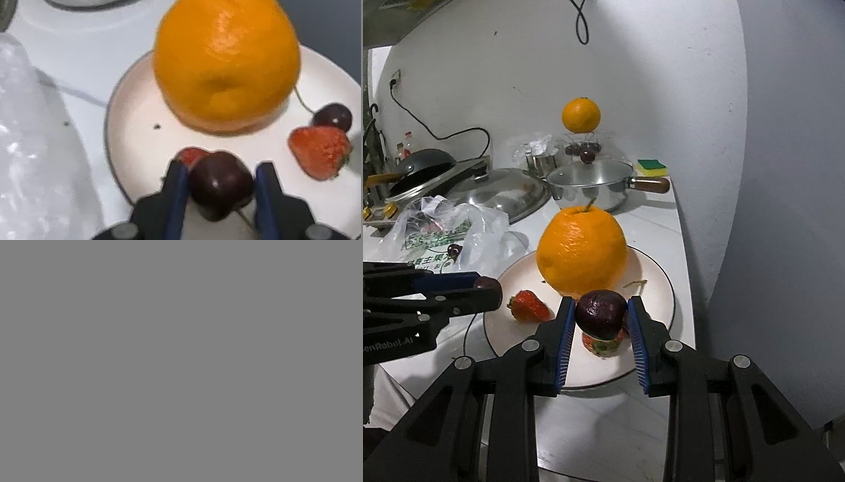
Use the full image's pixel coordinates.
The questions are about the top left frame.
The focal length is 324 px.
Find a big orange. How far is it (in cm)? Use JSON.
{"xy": [227, 60], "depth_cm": 16.8}
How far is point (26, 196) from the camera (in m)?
0.145
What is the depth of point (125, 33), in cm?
30.2
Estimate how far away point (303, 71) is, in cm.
26.0
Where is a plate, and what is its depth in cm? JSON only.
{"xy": [137, 115], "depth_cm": 21.3}
